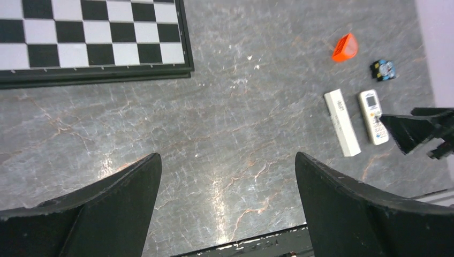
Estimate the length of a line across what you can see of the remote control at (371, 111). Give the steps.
Real size ≈ 13.0 cm
Endpoints: (366, 91), (381, 144)
Size in the image = √((381 − 366)² + (144 − 91)²) = 55 px
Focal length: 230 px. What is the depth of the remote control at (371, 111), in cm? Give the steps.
Depth = focal length × real size / size in the image = 230 × 13.0 / 55 = 54.4 cm
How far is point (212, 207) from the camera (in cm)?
41.1
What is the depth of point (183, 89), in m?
0.42
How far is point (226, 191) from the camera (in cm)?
42.3
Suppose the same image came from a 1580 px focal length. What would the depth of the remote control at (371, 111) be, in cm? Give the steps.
Depth = focal length × real size / size in the image = 1580 × 13.0 / 55 = 373.5 cm
